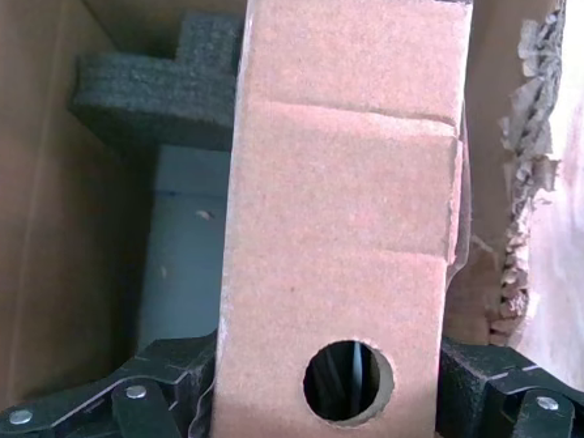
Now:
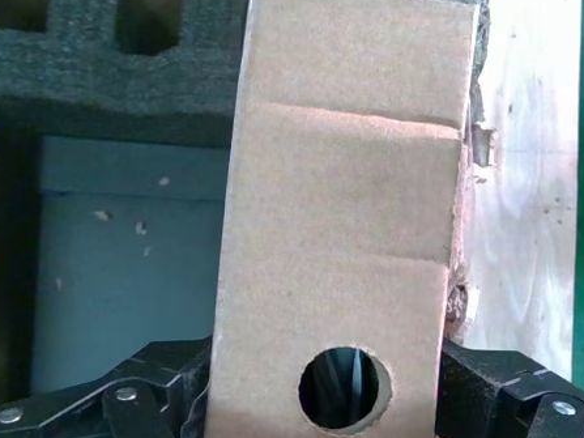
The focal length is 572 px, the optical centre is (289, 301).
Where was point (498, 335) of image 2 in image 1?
[563, 351]
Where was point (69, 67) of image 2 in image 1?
[193, 88]
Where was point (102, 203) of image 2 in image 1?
[205, 204]
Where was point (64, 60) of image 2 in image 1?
[189, 83]
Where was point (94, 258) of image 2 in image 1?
[196, 252]
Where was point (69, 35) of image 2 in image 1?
[195, 62]
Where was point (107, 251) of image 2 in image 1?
[208, 247]
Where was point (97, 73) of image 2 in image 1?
[215, 94]
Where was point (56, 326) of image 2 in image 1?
[160, 310]
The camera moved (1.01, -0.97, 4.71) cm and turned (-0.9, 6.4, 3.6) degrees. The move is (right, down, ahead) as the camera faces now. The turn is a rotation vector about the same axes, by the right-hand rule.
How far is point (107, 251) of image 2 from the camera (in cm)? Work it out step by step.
In image 1: (208, 247)
Lens distortion: small
Without the rotation = (208, 247) rotated by (0.9, -6.4, -3.6) degrees = (138, 244)
Parallax in x = 138 - 107 = 31 px
Pixels from centre = 138 - 289 = -151 px
Depth = (focal length * move right - pixels from centre * move ahead) / parallax = (572 * 1.01 - (-151) * 4.71) / 31 = (577.72 - (-711.21)) / 31 = 1288.93 / 31 = 41.6 cm
